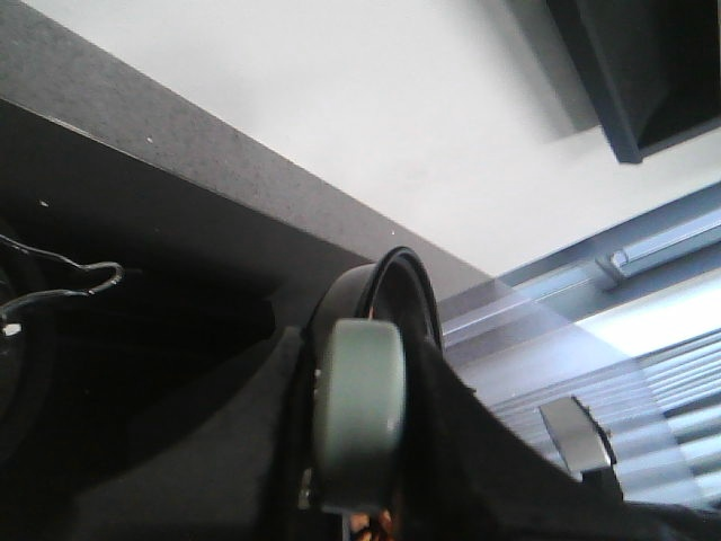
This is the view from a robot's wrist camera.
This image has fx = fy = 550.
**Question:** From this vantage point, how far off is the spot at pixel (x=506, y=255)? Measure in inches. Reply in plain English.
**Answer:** Roughly 39.9 inches.

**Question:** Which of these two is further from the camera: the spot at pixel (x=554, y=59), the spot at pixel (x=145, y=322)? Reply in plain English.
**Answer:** The spot at pixel (x=554, y=59), by depth.

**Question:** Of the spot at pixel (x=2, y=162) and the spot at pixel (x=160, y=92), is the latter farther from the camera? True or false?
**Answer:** True

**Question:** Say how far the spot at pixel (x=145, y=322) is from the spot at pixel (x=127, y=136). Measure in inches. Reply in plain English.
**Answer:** About 6.3 inches apart.

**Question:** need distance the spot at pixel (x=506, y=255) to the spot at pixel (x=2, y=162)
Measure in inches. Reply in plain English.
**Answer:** 33.1 inches or so.

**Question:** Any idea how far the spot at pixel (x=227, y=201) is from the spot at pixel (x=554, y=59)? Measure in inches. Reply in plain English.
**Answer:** The distance is about 14.1 inches.

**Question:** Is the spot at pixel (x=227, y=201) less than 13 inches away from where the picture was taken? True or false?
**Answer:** False

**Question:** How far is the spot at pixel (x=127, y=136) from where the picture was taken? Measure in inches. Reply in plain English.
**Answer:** 16.9 inches, roughly.

